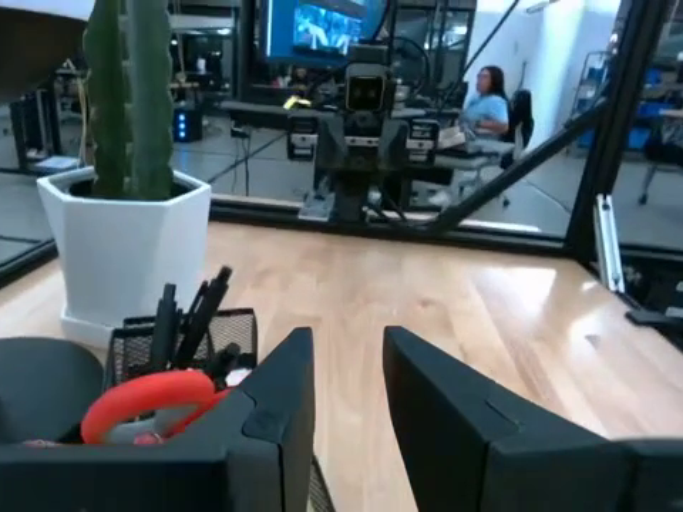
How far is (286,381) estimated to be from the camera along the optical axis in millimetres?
75

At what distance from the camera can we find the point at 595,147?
698mm

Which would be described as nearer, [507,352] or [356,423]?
[356,423]

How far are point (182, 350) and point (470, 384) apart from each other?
19.7 cm

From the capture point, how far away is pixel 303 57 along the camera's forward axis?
1.381m

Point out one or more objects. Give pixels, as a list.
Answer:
- scissors [145, 406]

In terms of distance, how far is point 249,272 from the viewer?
57.6 cm

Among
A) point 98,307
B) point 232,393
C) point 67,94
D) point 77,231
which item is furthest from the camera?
point 67,94

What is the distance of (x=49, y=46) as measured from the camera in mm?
207

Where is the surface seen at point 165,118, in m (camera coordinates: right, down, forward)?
(-0.150, -0.117, 0.381)

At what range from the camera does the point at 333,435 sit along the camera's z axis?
325mm

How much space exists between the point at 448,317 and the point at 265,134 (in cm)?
109.8

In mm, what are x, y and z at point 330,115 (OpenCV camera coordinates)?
(-14, -167, 550)

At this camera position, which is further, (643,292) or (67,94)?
(67,94)

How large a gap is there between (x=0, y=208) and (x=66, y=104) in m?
1.583

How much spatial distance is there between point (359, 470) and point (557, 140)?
57.6 cm

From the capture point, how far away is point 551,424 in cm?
6.3

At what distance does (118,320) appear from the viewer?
379mm
